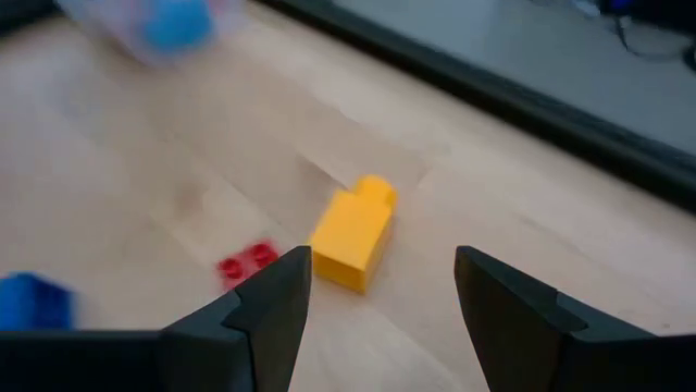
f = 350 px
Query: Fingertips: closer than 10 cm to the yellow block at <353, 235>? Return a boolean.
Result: true
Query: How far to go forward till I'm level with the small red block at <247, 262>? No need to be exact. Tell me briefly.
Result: 6 cm ahead.
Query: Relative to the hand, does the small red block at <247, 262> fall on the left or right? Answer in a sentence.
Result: For the small red block at <247, 262>, it's left.
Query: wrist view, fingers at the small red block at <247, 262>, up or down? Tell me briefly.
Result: Direction: down.
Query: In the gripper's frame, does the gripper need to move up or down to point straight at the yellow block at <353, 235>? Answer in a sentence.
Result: It's down.
